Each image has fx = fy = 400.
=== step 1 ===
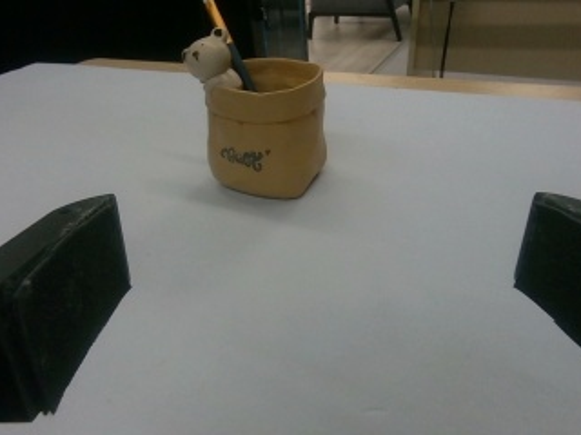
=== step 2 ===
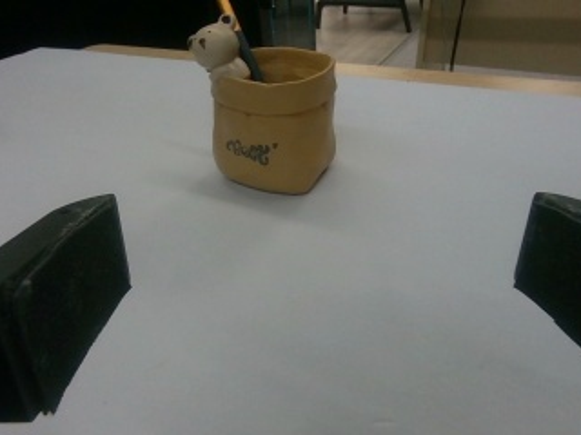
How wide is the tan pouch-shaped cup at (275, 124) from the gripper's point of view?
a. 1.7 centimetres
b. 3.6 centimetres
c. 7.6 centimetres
c. 7.6 centimetres
